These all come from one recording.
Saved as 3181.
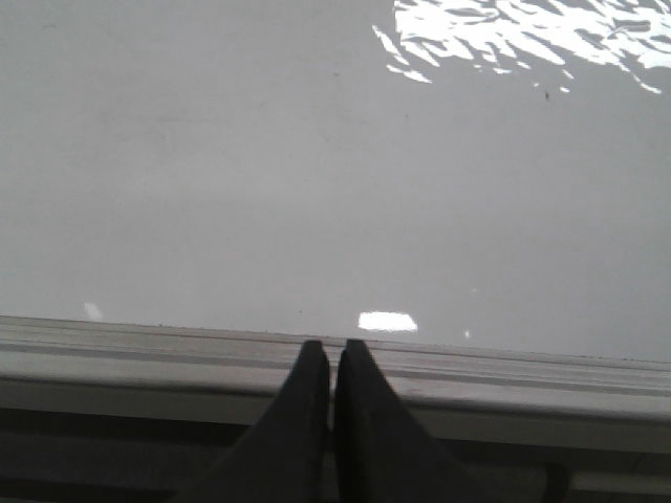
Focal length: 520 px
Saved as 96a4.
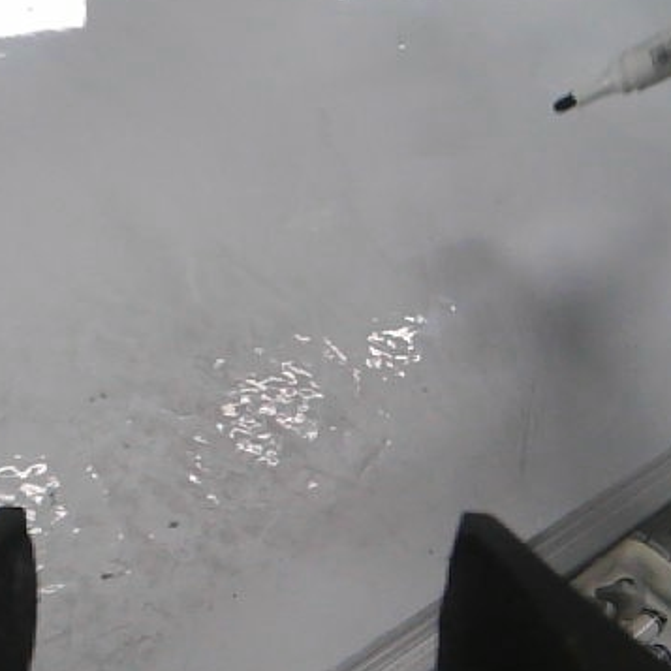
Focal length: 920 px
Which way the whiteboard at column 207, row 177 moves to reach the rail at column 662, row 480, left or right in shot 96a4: right.
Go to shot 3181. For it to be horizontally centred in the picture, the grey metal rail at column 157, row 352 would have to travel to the right.
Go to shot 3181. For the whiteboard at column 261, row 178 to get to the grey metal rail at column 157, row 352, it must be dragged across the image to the left.
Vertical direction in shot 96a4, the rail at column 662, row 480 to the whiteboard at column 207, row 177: up.
